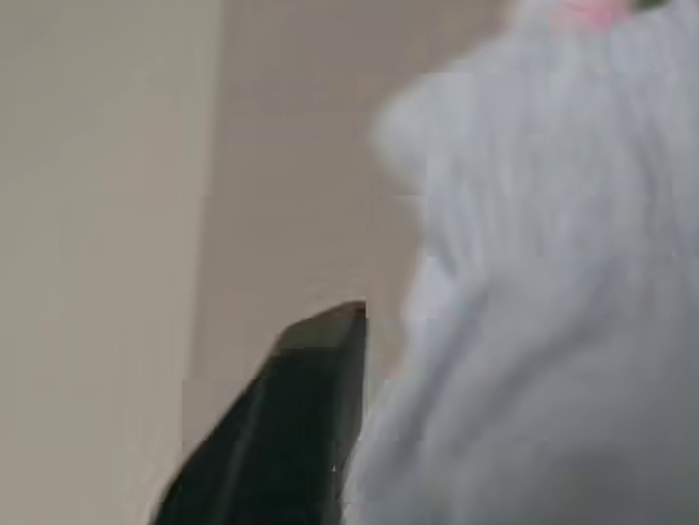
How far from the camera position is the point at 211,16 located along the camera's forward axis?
44.0 cm

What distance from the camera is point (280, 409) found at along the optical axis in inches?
2.68

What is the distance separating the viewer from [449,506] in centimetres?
6.3

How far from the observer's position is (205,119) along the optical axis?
389 mm

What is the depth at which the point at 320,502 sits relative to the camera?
0.061 meters
